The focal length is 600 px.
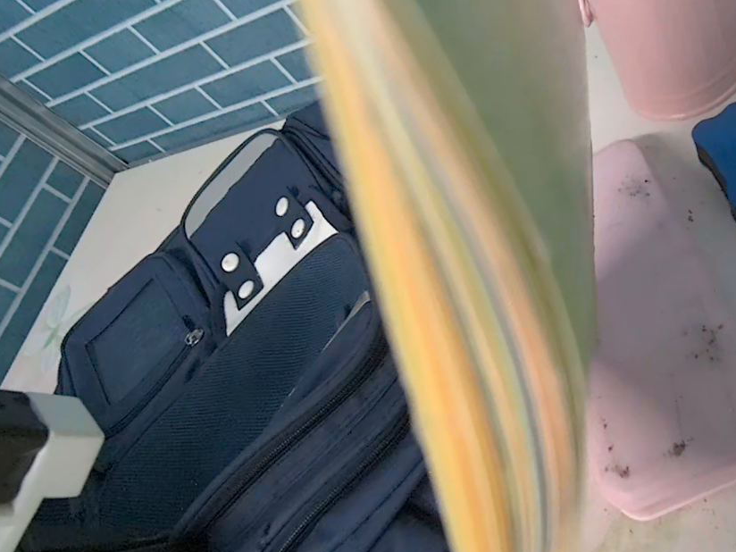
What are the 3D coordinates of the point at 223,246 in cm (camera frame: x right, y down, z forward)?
(-10.8, -2.1, 54.0)

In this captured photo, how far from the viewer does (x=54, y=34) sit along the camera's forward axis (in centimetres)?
77.7

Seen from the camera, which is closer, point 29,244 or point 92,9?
point 92,9

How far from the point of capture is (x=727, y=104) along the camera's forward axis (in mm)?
324

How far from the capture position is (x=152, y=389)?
52.4 cm

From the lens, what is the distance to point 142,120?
0.867m

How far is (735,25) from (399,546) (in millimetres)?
333

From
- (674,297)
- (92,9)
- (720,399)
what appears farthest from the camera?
(92,9)

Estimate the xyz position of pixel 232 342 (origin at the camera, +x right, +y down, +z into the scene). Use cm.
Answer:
(-8.6, 4.4, 45.3)

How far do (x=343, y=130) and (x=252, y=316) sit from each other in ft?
1.323

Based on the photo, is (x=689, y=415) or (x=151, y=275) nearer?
(x=689, y=415)

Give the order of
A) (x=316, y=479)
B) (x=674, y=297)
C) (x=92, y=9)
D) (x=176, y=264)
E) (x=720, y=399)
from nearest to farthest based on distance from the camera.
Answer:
(x=720, y=399), (x=674, y=297), (x=316, y=479), (x=176, y=264), (x=92, y=9)

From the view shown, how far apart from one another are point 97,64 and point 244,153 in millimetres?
315

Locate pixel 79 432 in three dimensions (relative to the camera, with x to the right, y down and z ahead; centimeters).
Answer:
(-10.0, 5.4, 25.4)

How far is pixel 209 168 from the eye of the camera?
766mm

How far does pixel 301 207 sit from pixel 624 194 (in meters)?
0.254

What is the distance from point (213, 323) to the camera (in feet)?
1.666

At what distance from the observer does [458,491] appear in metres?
0.062

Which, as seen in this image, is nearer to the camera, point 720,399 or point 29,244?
point 720,399

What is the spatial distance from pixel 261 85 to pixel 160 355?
0.330 metres

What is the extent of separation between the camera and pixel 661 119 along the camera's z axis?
37.6cm

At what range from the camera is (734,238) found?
0.303 metres

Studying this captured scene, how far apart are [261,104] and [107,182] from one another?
0.317 meters
